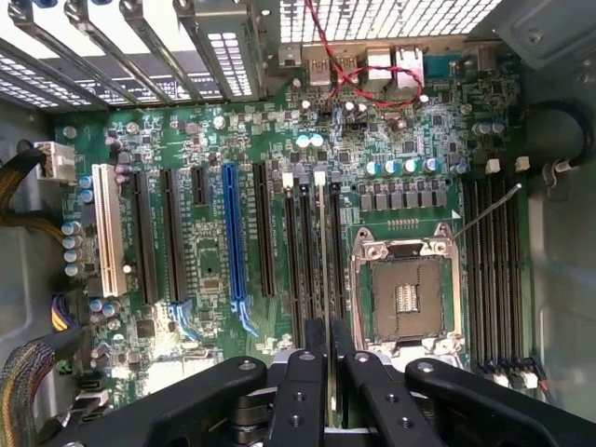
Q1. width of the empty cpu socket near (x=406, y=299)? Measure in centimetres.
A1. ~4.8 cm.

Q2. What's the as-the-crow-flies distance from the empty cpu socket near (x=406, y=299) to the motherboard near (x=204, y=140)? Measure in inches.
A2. ~7.1 in.

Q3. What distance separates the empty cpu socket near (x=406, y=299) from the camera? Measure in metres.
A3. ~0.258 m.

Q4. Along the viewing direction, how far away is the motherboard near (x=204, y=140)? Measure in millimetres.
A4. ~251 mm.

